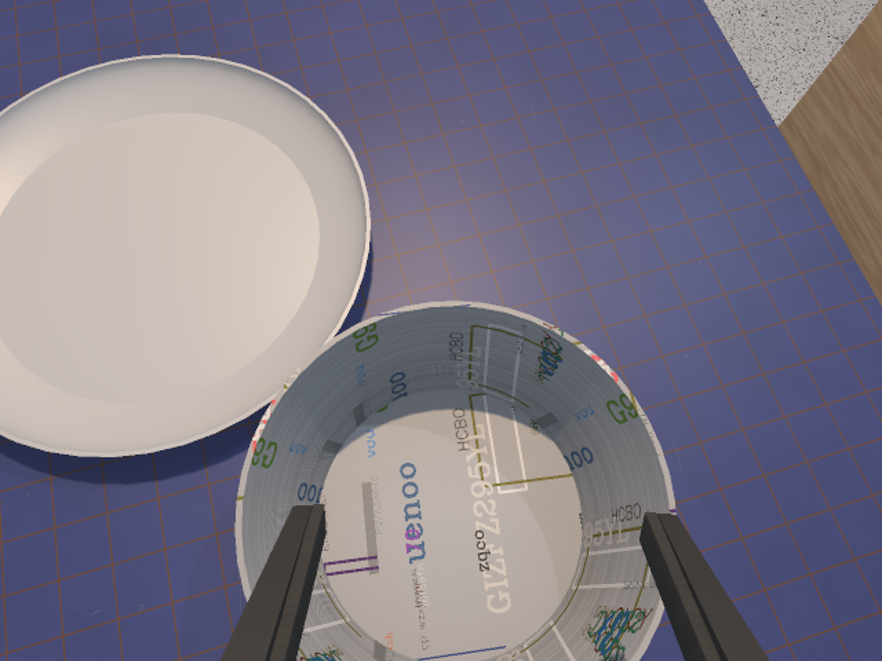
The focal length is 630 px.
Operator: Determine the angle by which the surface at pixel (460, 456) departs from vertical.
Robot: 90 degrees
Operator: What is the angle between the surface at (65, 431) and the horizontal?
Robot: 28 degrees
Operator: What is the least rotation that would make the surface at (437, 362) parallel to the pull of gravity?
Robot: 16 degrees
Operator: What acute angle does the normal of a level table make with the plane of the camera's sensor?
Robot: 69 degrees
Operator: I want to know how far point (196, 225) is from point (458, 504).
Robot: 15.4 centimeters
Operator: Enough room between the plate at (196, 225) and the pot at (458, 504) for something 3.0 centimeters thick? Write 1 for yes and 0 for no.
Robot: 0
